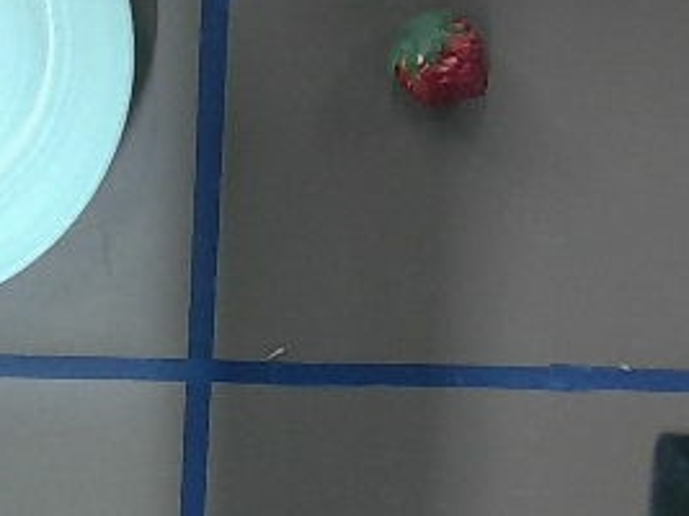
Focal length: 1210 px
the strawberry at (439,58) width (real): 1.2 inches
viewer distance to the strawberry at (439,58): 16.1 inches
